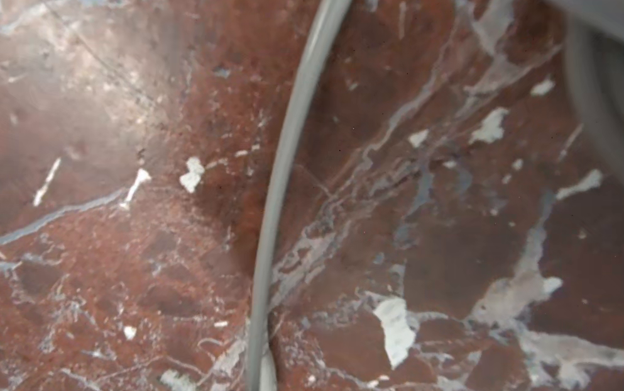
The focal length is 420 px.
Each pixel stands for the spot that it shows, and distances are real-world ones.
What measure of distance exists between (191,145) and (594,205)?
0.10 m

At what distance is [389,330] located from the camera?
0.13m

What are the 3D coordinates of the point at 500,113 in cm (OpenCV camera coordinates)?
(4.0, -1.7, 9.9)

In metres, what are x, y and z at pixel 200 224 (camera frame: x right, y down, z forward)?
(-0.029, 0.007, 0.106)

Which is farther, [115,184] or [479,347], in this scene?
[479,347]

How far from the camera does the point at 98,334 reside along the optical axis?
122 mm

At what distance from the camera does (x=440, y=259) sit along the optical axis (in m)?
0.12

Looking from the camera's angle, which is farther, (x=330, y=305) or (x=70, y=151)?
(x=330, y=305)

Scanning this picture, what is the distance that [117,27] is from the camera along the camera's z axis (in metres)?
0.08

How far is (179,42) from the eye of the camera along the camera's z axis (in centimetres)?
8.3

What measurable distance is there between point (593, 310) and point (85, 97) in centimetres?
14.4

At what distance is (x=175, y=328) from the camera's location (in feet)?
0.40

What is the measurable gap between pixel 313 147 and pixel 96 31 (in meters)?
0.05

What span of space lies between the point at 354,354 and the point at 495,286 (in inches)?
1.73

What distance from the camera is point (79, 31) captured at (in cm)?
7.9

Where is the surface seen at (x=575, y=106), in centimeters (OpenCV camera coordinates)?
(5.5, -1.8, 10.0)

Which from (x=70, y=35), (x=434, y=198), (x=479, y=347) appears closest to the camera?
(x=70, y=35)

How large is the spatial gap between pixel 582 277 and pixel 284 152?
0.09 metres

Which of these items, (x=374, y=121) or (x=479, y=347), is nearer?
(x=374, y=121)

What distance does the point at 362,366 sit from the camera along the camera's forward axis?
0.454ft

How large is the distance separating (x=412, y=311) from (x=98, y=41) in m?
0.10

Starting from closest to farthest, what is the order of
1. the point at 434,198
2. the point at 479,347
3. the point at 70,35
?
the point at 70,35
the point at 434,198
the point at 479,347

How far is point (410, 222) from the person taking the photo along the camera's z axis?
0.11 m
